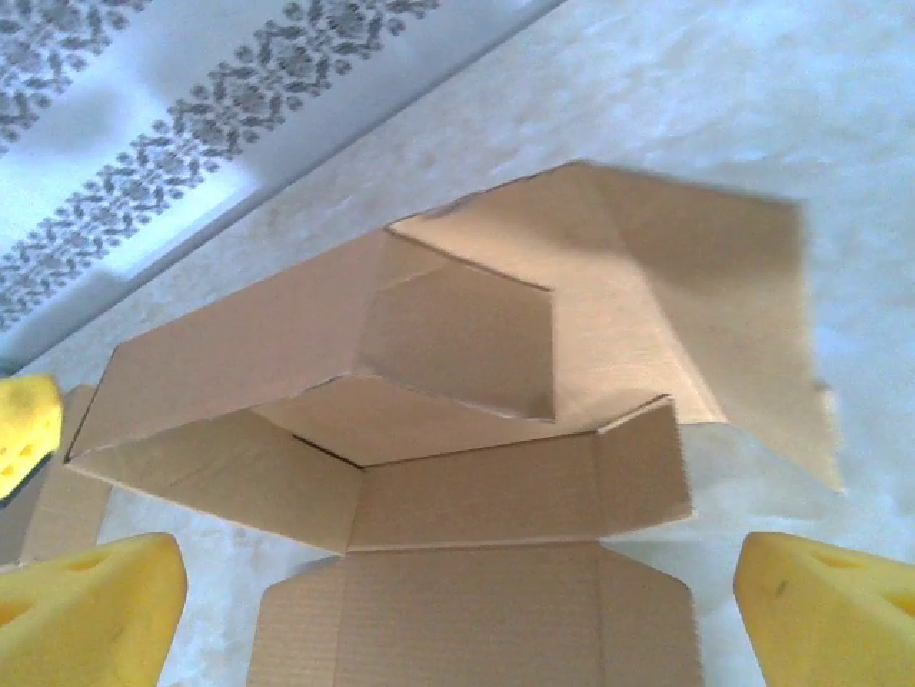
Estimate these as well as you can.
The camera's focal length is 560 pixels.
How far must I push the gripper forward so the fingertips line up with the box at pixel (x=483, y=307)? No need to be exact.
0.08 m
